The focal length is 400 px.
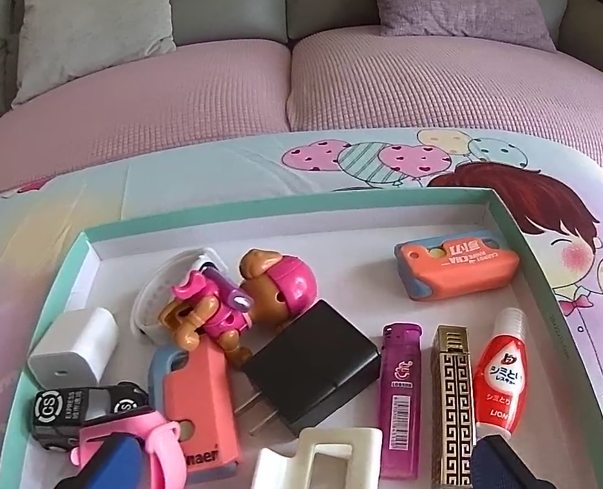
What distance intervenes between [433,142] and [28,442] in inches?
15.37

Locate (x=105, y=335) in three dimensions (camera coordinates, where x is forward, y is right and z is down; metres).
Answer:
(0.196, -0.108, 0.047)

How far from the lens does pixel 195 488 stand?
0.152 metres

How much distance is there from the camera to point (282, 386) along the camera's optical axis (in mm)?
160

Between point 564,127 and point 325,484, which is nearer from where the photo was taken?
point 325,484

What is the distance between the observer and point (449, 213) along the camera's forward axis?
0.848ft

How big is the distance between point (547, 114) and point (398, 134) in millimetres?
253

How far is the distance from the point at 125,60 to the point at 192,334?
0.761 m

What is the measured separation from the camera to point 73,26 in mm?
662

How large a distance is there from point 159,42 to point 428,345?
0.801 meters

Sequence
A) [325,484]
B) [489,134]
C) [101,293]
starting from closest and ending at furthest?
1. [325,484]
2. [101,293]
3. [489,134]

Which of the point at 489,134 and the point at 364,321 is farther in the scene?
the point at 489,134

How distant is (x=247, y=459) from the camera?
0.529ft

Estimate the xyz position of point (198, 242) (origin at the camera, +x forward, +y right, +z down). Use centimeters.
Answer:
(26.8, -7.1, -0.2)

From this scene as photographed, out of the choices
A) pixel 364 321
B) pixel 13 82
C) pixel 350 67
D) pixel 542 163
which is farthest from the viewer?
pixel 13 82

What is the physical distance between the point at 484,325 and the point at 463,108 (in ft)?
1.095

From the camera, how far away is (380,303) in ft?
0.721

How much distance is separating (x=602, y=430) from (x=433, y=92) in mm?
432

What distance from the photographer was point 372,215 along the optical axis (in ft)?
0.854

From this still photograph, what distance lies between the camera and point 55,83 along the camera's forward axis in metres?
0.696

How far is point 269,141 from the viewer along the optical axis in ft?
1.241

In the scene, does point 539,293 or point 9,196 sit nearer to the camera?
point 539,293

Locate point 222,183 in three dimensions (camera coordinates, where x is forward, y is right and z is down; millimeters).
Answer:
(324, -65, -52)
